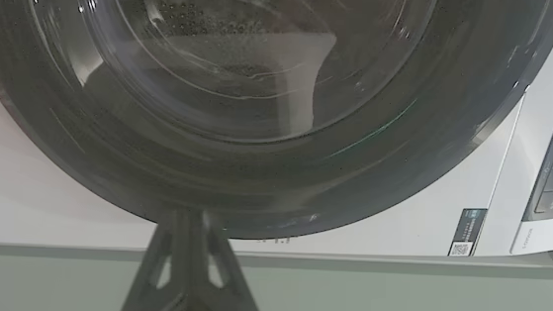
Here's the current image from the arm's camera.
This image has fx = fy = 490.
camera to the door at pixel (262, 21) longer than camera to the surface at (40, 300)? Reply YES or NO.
NO

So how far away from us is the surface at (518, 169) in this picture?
53.2 centimetres

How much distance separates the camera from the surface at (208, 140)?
49.9 centimetres

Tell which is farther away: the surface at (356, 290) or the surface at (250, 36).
the surface at (356, 290)

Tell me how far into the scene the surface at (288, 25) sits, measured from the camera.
48.0 centimetres

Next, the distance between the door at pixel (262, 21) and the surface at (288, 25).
2.5 centimetres

